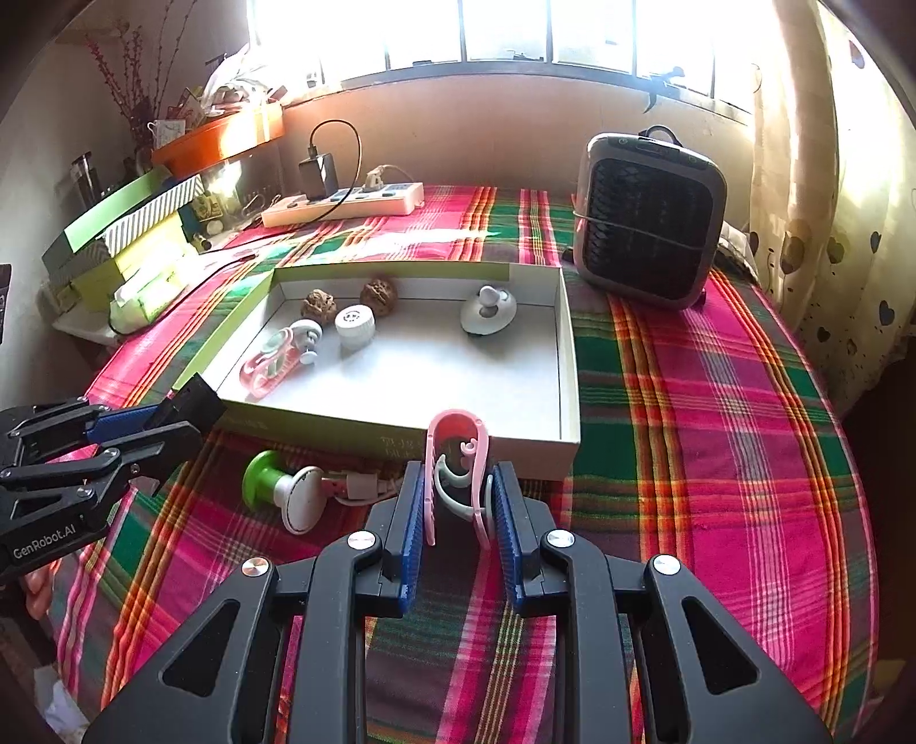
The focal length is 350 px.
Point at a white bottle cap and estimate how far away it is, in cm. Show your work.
Position in the image: (354, 321)
Opposite edges: (338, 332), (374, 321)
Size in the image = sqrt((374 - 338)^2 + (332 - 321)^2) = 38 px
Actual size ≈ 2.6 cm
Distance = focal length * actual size / size in the image = 350 * 2.6 / 38 = 23.9 cm
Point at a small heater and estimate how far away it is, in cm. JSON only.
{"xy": [650, 200], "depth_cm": 19.7}
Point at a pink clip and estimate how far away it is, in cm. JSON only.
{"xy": [453, 424], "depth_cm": 12.3}
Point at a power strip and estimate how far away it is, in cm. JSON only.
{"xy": [399, 197], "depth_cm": 40.2}
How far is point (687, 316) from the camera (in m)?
0.249
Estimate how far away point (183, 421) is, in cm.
12.6
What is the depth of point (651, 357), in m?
0.217
